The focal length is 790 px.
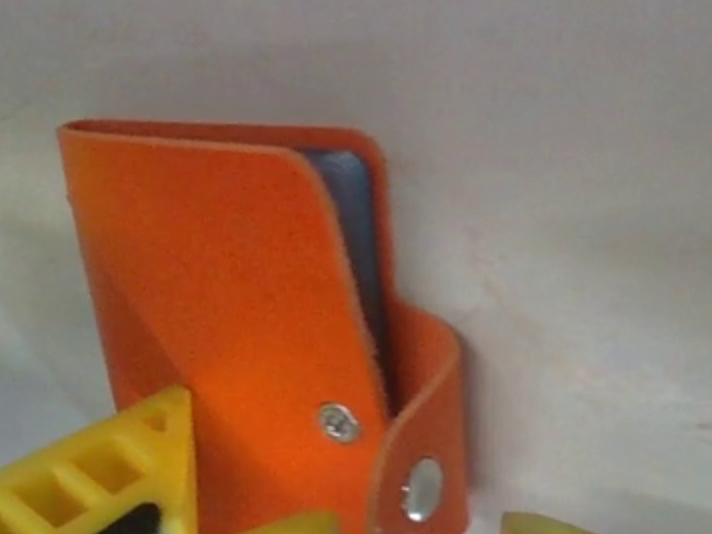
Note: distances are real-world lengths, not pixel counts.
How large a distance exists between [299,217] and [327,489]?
5.2 cm

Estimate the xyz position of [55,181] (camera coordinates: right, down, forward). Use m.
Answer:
(-0.067, -0.019, 0.179)

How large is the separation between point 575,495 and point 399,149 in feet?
0.214

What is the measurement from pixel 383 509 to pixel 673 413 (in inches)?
1.81

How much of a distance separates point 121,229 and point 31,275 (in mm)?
58

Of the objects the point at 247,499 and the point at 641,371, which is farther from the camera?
the point at 247,499

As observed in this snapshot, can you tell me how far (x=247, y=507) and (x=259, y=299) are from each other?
0.163 feet

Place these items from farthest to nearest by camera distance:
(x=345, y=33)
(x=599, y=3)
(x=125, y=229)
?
(x=125, y=229)
(x=345, y=33)
(x=599, y=3)

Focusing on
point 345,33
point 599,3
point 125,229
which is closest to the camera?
point 599,3

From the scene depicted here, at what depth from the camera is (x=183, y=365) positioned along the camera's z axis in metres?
0.155

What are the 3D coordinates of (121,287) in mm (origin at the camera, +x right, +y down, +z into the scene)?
(-46, 4, 158)

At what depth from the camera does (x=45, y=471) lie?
128mm

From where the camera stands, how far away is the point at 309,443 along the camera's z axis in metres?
0.141

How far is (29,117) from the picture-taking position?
6.95 inches

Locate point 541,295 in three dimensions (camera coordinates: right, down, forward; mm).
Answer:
(29, 4, 122)

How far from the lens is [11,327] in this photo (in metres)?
0.209

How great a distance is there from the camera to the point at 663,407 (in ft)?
0.383

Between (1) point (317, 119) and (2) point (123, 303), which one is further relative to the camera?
(2) point (123, 303)

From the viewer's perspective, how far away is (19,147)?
0.182 m

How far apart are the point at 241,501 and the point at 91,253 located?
58mm

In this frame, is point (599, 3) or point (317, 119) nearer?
point (599, 3)

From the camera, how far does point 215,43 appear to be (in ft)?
0.463

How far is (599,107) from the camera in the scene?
0.353 feet
